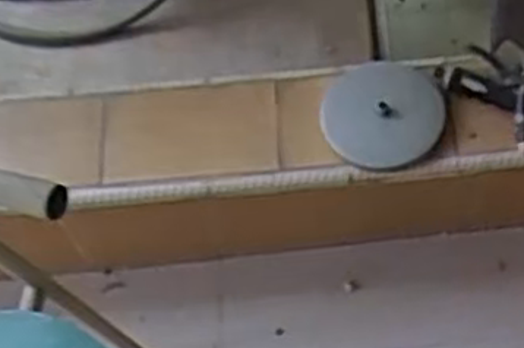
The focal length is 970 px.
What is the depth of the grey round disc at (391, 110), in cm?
139.5
